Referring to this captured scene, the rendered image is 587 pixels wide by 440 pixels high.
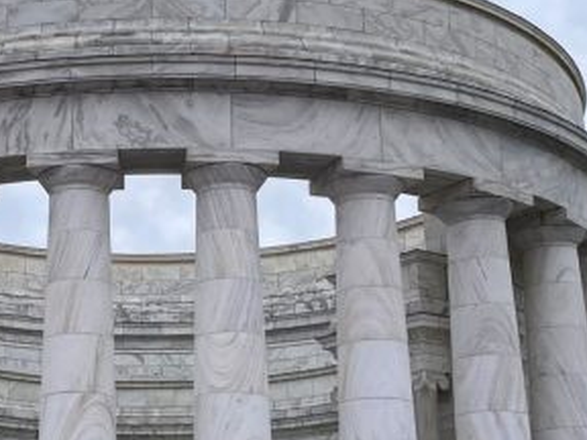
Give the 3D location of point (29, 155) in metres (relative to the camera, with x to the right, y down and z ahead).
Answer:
(-6.14, -1.51, 30.04)

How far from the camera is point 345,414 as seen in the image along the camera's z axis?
1171 inches

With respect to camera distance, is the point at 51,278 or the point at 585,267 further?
the point at 585,267

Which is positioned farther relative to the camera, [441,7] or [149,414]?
[149,414]

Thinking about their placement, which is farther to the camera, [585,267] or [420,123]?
[585,267]

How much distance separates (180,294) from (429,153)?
24402 millimetres

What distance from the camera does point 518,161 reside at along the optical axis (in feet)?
113

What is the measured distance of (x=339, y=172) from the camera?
31491 millimetres

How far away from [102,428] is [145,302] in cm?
2582

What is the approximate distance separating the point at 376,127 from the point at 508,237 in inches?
279

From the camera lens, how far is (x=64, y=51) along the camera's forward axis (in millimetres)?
30469

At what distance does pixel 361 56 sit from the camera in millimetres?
32674

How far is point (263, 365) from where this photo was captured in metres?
29.1

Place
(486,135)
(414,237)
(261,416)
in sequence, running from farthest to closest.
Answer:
(414,237) > (486,135) > (261,416)

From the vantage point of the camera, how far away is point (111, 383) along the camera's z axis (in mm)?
28748

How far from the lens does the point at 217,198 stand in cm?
3004

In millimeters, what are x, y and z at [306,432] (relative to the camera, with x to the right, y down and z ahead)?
(457, 7663, 47083)

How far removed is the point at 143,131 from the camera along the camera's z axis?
3009 cm

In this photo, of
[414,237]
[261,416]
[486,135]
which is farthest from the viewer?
[414,237]

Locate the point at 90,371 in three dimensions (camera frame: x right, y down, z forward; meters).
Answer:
(-4.46, 3.34, 28.38)

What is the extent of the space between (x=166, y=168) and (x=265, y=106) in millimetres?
2754

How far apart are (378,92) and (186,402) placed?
75.8ft

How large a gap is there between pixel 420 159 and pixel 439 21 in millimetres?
4704
